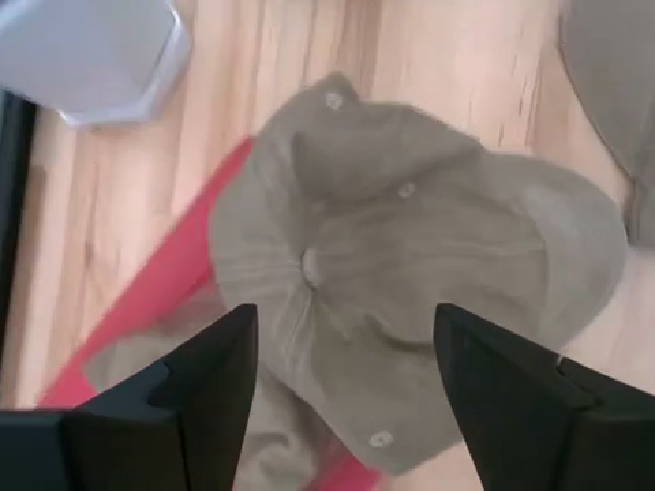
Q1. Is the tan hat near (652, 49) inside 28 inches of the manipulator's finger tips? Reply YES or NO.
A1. YES

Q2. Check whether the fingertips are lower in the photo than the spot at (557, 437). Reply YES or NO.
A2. NO

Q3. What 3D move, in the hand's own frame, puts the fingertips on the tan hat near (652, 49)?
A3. 8.5 inches to the right; 3.2 inches up; 8.7 inches forward

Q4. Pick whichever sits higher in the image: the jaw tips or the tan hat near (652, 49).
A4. the tan hat near (652, 49)

